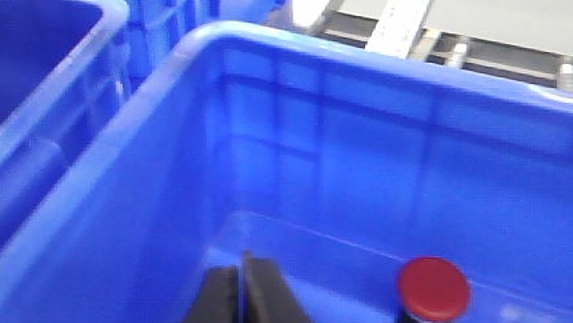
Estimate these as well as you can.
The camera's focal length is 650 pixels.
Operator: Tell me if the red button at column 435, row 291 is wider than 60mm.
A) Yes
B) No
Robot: B
